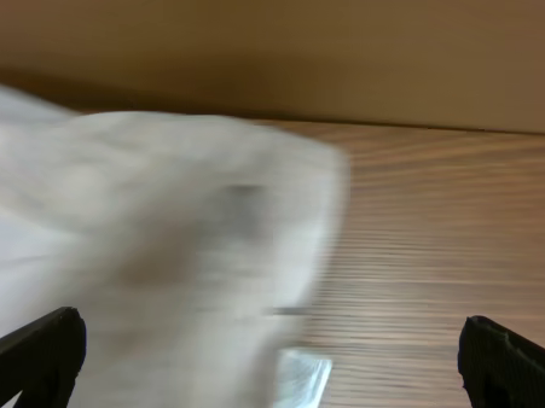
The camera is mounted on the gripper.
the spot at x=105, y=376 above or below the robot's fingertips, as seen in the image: below
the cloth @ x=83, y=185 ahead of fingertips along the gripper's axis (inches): 4
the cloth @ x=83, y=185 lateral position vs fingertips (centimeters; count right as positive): -9
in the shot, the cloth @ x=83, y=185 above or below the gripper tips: above
